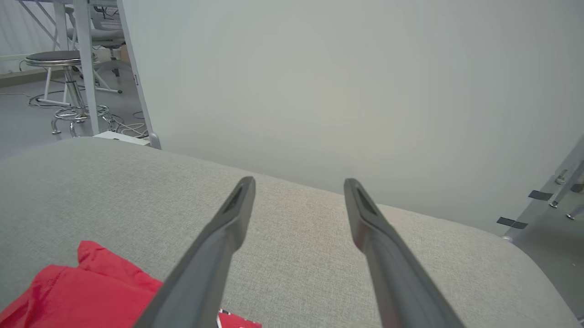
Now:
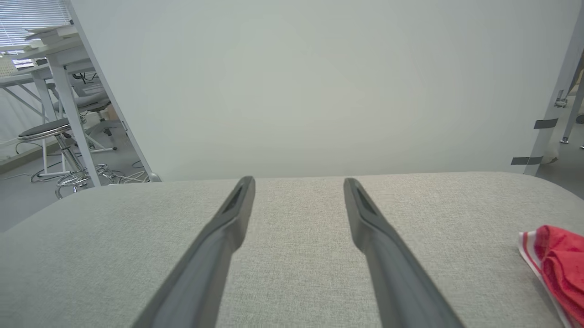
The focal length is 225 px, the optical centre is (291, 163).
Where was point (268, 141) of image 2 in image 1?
[274, 135]
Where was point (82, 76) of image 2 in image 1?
[103, 10]
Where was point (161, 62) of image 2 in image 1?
[187, 28]
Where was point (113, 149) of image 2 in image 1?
[118, 92]
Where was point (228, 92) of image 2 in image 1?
[248, 78]
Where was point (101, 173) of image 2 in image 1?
[101, 115]
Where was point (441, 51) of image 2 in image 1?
[466, 100]
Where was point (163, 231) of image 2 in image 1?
[154, 209]
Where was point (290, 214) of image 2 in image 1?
[278, 225]
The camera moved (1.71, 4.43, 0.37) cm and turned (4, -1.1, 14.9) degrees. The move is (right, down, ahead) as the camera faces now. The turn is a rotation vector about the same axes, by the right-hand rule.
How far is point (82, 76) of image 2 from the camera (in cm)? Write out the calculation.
Match in image 1: (103, 10)
Lens distortion: too large to triangulate
Depth by eye ≈ 179.1 cm
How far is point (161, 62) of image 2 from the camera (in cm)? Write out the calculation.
Match in image 1: (187, 28)
Lens distortion: small
Corrected for the turn = (187, 28) rotated by (-4, 1.1, -14.9) degrees = (168, 78)
Shift in y = 78 - 62 = 16 px
Pixels from centre = 78 - 163 = -85 px
Depth = (focal length * move down - pixels from centre * move ahead) / shift = (225 * 4.43 - (-85) * 0.37) / 16 = (996.75 - (-31.45)) / 16 = 1028.2 / 16 = 64.3 cm
